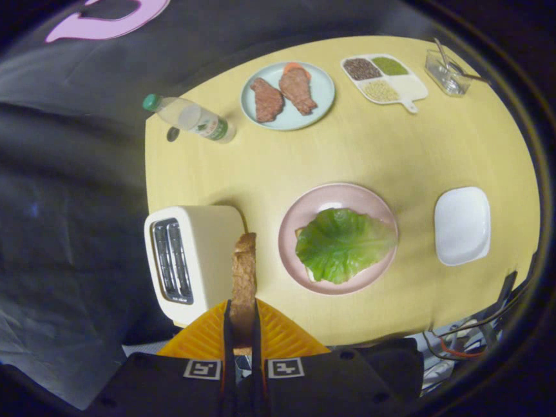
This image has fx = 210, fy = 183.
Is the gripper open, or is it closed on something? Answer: Closed on a brown slice
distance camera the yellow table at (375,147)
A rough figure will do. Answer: ~14 inches
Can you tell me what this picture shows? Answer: A gripper holds what looks like a slice of bread over a pale yellow table set with a white toaster, a bottle, a pink plate with a lettuce leaf, a light blue plate of what looks like cooked meat, and a few small dishes.
